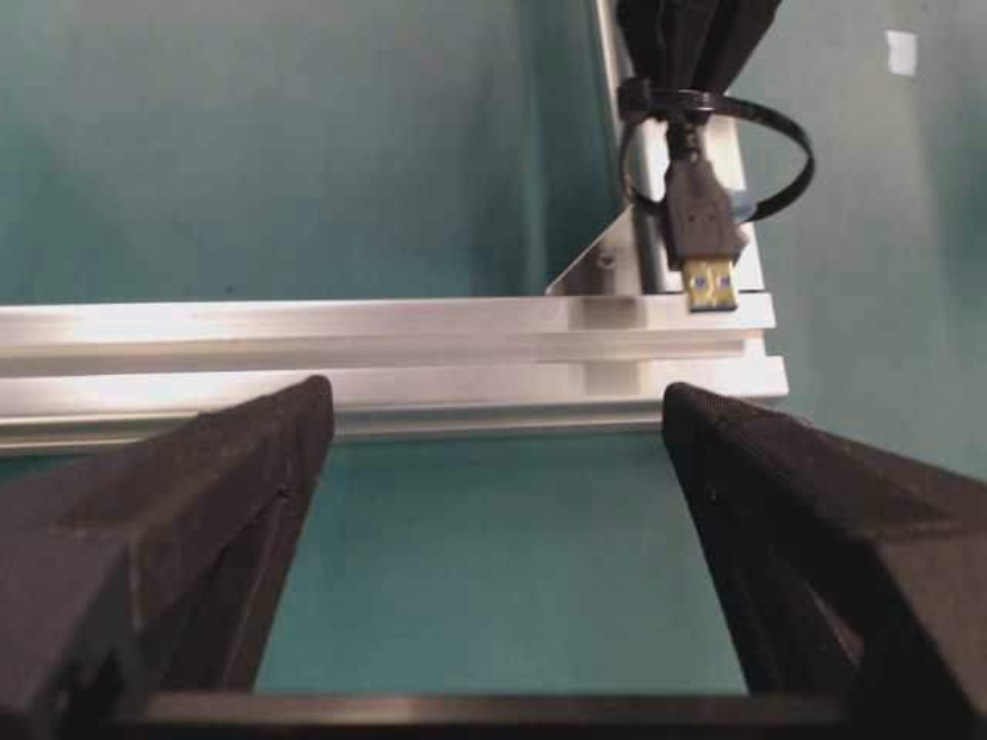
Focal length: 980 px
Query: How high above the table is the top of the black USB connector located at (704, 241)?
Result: Its top is 0.070m up.
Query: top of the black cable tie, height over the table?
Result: Its top is 0.092m up.
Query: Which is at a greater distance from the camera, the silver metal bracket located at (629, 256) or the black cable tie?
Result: My answer is the silver metal bracket.
